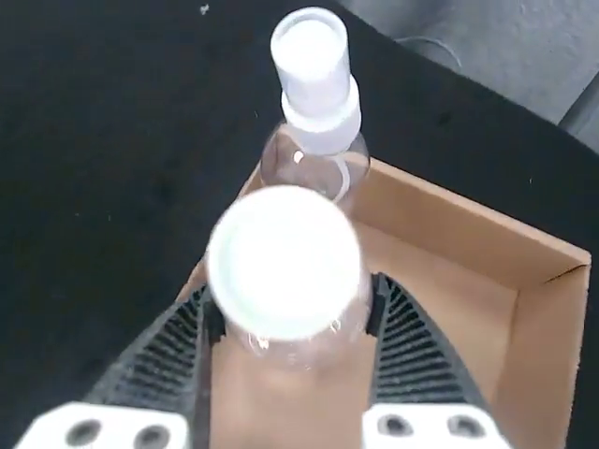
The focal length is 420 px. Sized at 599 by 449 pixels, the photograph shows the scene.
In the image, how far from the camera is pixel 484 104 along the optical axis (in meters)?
0.272

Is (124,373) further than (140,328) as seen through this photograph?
No

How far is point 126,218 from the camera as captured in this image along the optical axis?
0.759 feet

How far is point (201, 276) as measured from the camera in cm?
18.2

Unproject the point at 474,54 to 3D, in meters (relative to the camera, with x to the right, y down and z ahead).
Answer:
(0.200, -0.183, 0.476)

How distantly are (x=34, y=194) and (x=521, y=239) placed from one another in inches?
9.83

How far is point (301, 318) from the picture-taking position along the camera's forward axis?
0.328 feet

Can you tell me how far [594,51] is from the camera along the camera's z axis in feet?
1.367

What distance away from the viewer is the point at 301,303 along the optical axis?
101mm

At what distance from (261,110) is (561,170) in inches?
7.29

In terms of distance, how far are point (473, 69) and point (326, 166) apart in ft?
1.315

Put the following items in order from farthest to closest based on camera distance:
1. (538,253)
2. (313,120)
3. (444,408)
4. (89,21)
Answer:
(89,21) → (538,253) → (313,120) → (444,408)

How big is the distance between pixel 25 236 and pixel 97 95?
0.092 metres

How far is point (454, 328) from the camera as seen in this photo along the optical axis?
22.3cm

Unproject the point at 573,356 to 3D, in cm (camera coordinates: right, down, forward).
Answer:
(11.6, 5.7, 17.7)

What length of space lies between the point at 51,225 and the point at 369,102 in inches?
7.75

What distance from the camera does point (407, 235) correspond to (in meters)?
0.231

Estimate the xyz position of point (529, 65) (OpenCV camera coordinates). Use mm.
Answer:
(250, -165, 454)

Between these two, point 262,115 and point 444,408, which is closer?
point 444,408

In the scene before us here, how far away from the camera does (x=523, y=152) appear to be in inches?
10.28

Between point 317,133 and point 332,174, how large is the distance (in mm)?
26

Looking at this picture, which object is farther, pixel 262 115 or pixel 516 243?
pixel 262 115

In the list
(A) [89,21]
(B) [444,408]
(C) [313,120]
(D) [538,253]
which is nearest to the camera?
(B) [444,408]
